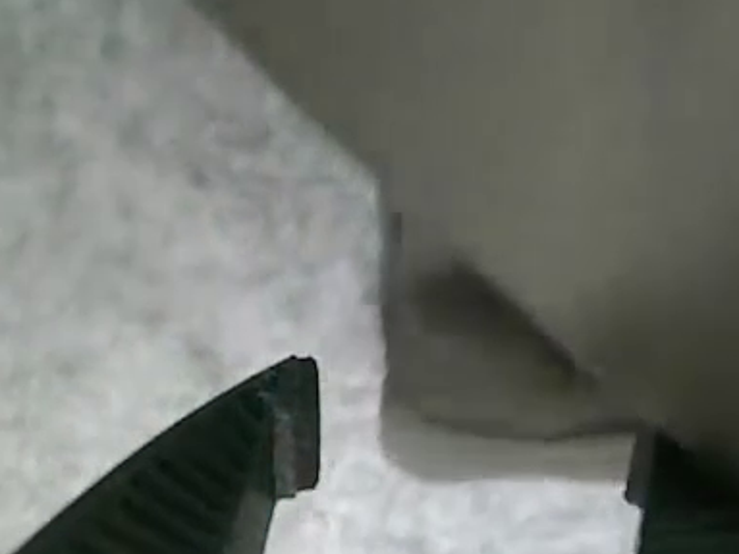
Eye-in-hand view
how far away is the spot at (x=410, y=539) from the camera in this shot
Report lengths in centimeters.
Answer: About 17.7 cm
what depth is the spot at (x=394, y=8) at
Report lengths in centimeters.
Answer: About 10.1 cm
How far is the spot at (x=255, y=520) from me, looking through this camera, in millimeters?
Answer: About 110 mm
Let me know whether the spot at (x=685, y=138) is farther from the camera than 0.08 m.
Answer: Yes
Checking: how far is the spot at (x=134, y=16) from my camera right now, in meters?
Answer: About 0.108 m
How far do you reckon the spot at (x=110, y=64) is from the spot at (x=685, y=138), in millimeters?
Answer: About 73 mm
